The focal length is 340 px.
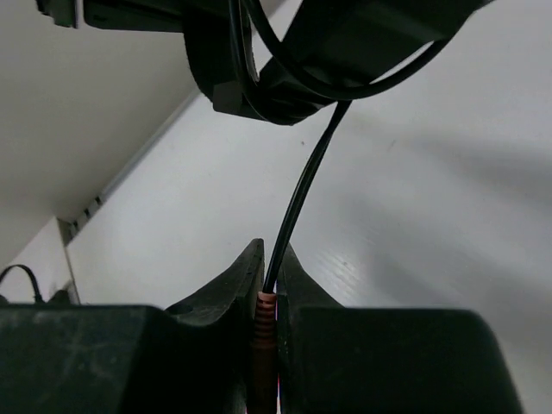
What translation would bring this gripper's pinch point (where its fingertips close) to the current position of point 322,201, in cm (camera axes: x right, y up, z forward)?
(4.4, 2.2, 18.6)

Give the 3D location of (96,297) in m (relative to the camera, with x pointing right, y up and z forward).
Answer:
(-0.246, -0.123, 0.440)

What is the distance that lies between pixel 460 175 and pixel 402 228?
0.210ft

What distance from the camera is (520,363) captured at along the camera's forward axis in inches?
7.87

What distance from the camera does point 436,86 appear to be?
13.12 inches

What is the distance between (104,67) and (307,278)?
0.596 meters

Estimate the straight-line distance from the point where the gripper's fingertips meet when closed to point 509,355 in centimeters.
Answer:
17.0

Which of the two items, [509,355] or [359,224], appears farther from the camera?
[359,224]

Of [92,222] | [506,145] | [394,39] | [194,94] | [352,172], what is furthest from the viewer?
[194,94]

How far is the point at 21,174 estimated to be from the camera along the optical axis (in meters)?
0.553

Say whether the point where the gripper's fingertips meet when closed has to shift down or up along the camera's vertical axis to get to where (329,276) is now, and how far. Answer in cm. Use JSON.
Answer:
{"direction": "down", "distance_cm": 4.3}

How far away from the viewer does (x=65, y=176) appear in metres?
0.588

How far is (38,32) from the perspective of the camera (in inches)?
19.18

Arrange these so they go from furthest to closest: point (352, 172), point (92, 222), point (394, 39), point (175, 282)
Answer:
point (92, 222) > point (175, 282) > point (352, 172) > point (394, 39)

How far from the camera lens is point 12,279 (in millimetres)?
572

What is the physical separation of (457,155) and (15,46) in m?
0.597

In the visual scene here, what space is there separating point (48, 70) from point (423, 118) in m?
0.544

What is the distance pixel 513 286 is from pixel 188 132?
1.530 ft

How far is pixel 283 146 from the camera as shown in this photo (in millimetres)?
404

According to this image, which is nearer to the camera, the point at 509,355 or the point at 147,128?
the point at 509,355

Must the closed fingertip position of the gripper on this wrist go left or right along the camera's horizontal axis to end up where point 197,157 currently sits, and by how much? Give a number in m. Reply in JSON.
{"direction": "left", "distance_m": 0.118}

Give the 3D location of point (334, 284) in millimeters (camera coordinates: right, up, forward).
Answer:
(42, -67, 285)

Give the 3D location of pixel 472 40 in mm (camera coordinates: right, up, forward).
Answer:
(191, 166, 340)

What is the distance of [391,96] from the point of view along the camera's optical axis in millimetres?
357

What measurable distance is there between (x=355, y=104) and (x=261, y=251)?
0.295m

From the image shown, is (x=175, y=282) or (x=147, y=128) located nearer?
(x=175, y=282)

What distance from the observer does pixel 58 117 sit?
1.790 ft
